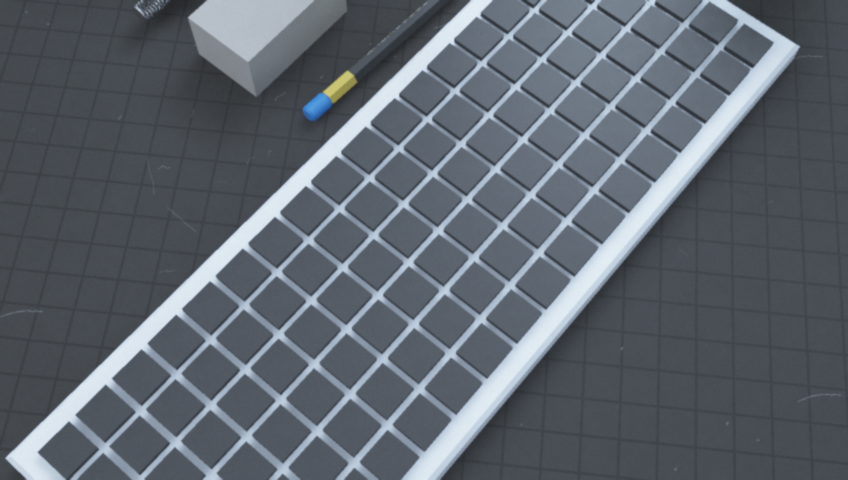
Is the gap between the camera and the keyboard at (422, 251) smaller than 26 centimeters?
no
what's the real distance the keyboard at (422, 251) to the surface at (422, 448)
8.2 centimeters
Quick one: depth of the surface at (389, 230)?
45.5 centimeters
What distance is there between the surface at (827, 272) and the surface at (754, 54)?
10.3 centimeters
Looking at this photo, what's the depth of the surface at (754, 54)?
49.3 centimeters
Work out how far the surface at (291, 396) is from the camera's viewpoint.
42.5 centimeters
